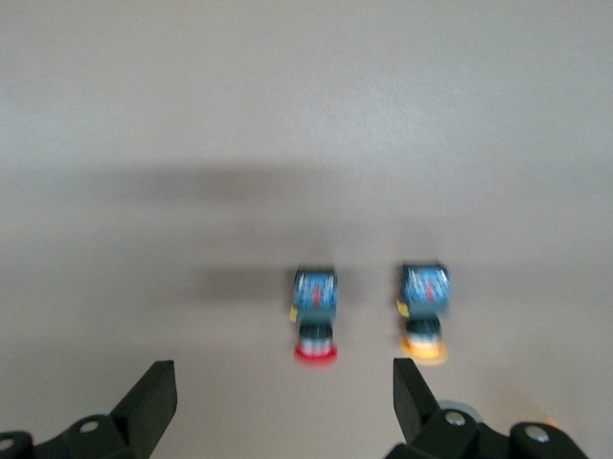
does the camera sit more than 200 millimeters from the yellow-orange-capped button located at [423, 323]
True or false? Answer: True
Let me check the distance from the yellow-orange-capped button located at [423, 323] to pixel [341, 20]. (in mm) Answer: Approximately 249 millimeters
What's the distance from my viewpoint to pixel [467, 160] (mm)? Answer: Approximately 301 millimeters
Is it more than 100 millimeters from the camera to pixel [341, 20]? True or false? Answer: True
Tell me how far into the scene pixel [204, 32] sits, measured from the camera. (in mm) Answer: Approximately 284 millimeters
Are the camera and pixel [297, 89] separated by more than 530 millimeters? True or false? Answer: False
